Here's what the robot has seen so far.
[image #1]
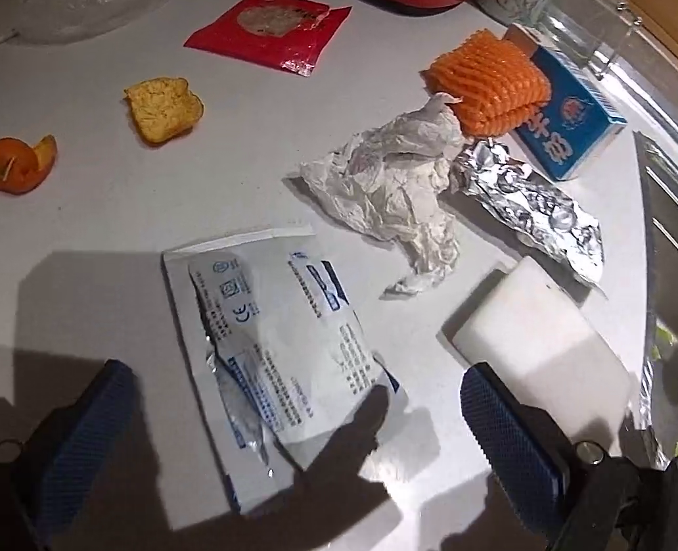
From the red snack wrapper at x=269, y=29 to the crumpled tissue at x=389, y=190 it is 0.163m.
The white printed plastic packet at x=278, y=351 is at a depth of 0.141m.
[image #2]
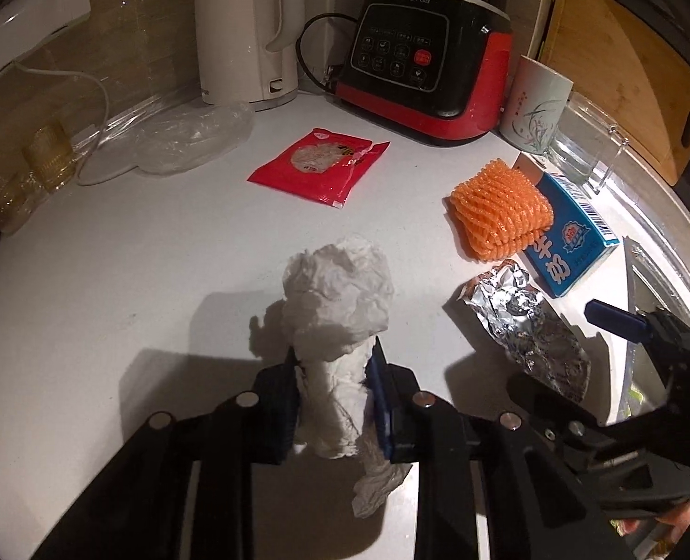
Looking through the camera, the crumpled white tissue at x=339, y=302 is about 0.090m away.
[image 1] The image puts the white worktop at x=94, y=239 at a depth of 0.155m.
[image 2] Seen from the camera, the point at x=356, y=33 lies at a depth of 0.260m.
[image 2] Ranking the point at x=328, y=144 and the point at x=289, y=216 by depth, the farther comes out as the point at x=328, y=144.
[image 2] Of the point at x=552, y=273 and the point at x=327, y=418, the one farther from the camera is the point at x=552, y=273.
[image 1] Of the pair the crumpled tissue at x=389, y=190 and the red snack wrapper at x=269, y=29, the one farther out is the red snack wrapper.
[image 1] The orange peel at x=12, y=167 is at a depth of 0.139m.
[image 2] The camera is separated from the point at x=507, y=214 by 0.169m.
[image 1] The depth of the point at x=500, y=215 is 0.205m.
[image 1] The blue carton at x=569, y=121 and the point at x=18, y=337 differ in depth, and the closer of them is the point at x=18, y=337.
